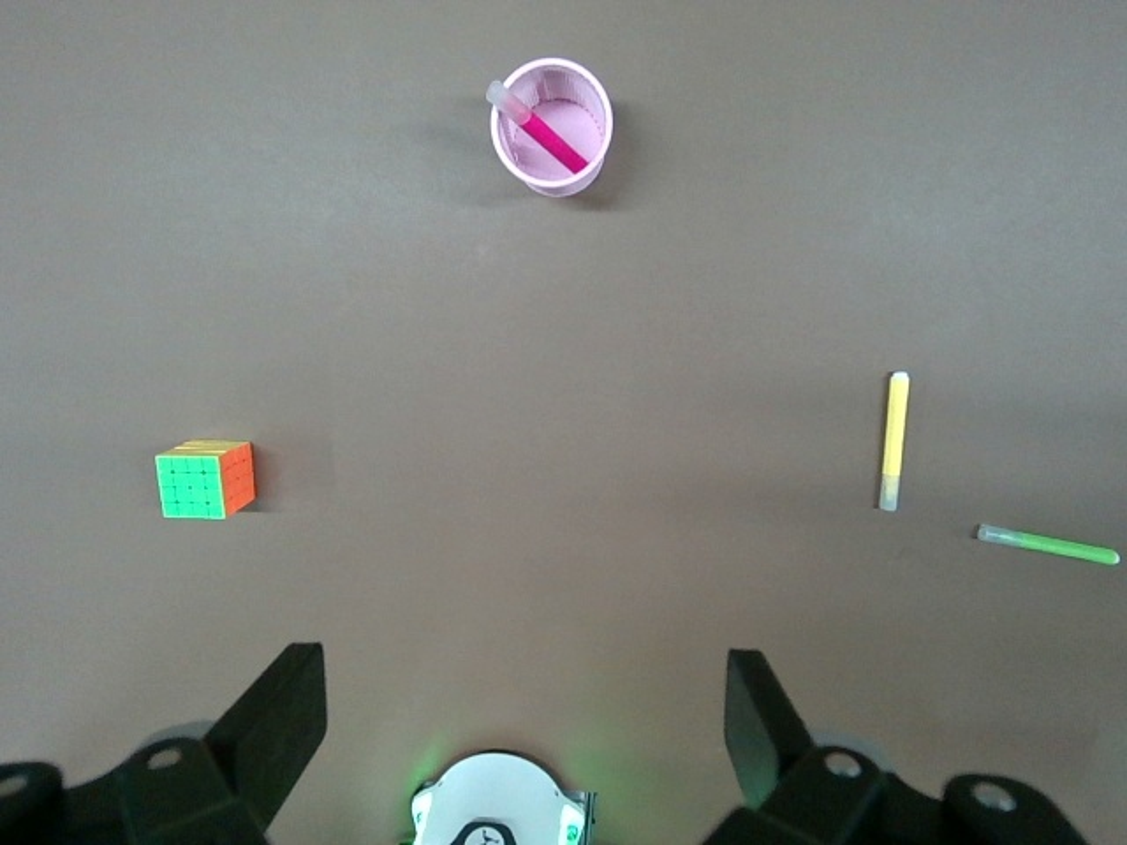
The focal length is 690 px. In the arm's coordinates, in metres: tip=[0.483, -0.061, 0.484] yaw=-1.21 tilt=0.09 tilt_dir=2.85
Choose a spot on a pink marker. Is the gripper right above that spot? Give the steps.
Pink marker: at (499, 95)
Where the gripper would land: (584, 415)
Offset right in the image: about -0.053 m
Offset up in the image: about 0.248 m
Image right, in the arm's axes = (cos(yaw), sin(yaw)) = (cos(-1.21), sin(-1.21)) = (0.353, -0.936)
Image up, in the arm's axes = (-sin(yaw), cos(yaw)) = (0.936, 0.353)
Move = offset right * image right + offset up * image up = -0.053 * (0.353, -0.936) + 0.248 * (0.936, 0.353) = (0.213, 0.137) m
Target = tip + move = (0.483, -0.061) + (0.213, 0.137) = (0.696, 0.076) m
Length of the move = sqrt(0.213^2 + 0.137^2) = 0.253 m
Lined up (within 0.02 m)? 0.253 >= 0.02, so no
